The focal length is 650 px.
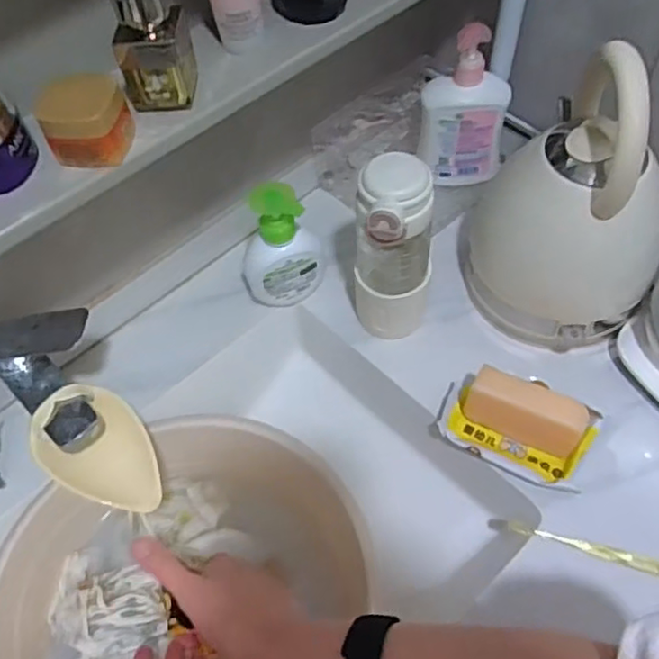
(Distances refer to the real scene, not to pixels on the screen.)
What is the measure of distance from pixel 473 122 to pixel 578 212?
0.188 meters

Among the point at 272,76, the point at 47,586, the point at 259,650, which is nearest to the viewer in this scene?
the point at 259,650

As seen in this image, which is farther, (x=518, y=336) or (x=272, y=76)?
(x=518, y=336)

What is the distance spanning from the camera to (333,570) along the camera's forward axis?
65.3cm

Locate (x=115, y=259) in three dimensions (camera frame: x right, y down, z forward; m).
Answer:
(-0.229, -0.075, 0.694)

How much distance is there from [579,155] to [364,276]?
0.224 meters

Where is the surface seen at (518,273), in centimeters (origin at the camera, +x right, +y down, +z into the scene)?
(19.1, -5.7, 65.5)

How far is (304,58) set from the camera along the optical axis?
1.777 feet

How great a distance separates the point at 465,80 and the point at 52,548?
25.19 inches

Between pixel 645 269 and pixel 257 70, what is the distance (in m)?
0.400

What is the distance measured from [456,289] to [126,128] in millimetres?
402

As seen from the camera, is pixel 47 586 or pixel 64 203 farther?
pixel 47 586

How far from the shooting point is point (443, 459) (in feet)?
2.245

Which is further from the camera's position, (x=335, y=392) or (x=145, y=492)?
(x=335, y=392)

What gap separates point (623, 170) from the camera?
515 mm

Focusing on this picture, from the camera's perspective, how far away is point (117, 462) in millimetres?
564

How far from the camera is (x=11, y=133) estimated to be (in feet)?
1.452

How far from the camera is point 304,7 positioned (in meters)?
0.541

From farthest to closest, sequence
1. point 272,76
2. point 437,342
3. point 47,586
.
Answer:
point 437,342 > point 47,586 > point 272,76

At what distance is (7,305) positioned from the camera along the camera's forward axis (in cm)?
63.4

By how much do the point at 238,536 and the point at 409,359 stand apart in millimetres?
262

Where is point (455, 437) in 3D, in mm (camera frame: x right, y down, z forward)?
(121, 104, 624)

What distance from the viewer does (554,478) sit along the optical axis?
0.598m
